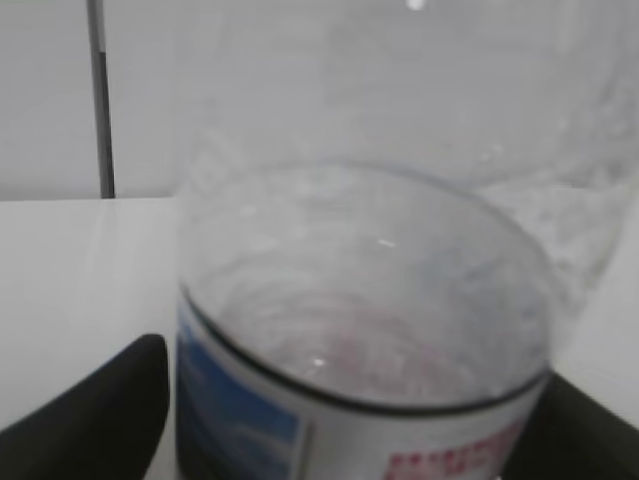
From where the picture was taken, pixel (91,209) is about 313 mm away.
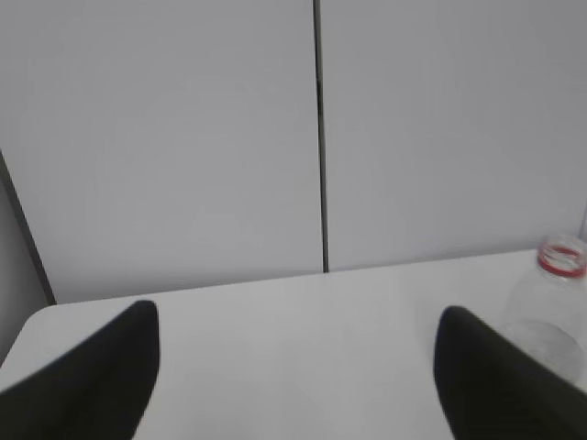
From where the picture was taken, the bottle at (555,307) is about 535 mm away.
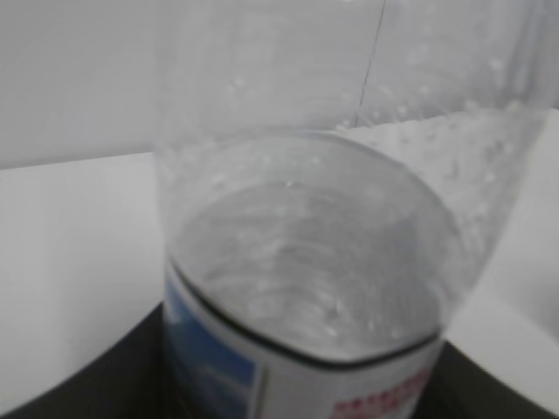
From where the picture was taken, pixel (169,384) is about 77 mm away.
